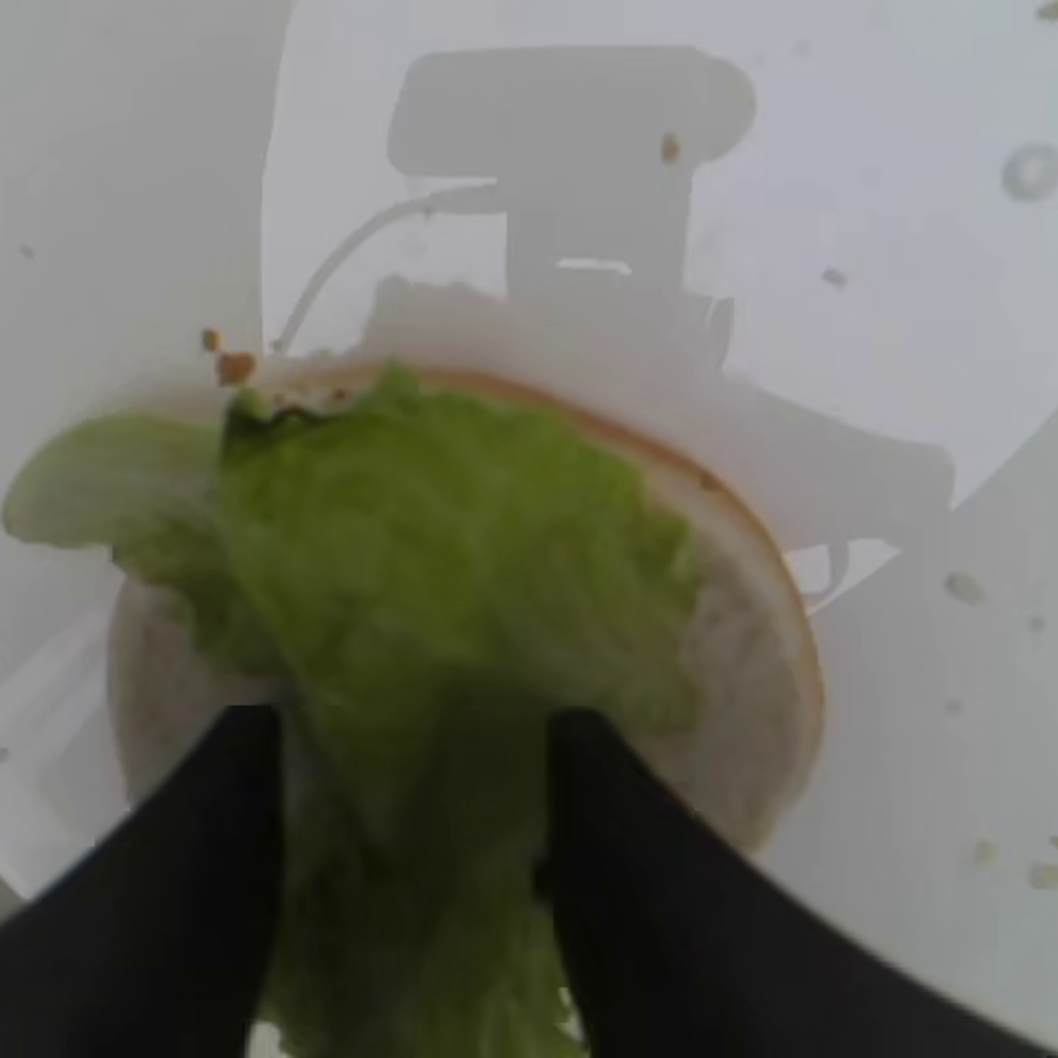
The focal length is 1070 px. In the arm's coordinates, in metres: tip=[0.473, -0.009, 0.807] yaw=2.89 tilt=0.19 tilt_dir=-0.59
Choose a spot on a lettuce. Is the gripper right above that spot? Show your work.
Lettuce: at (437, 571)
Going straight down, the gripper lands at: (416, 793)
Error right in the picture ≈ 0.002 m
Error up in the picture ≈ 0.027 m
Picture right, in the arm's axes = (cos(yaw), sin(yaw)) = (cos(2.89), sin(2.89)) = (-0.969, 0.249)
Picture up, in the arm's axes = (-sin(yaw), cos(yaw)) = (-0.249, -0.969)
Move = error right × picture right + error up × picture up = 0.002 × (-0.969, 0.249) + 0.027 × (-0.249, -0.969) = (-0.009, -0.026) m
New position = tip + move = (0.473, -0.009) + (-0.009, -0.026) = (0.464, -0.035) m
Length of the move = √((-0.009)² + (-0.026)²) = 0.028 m
Lined up (within 0.02 m)? 0.028 ≥ 0.02, so no
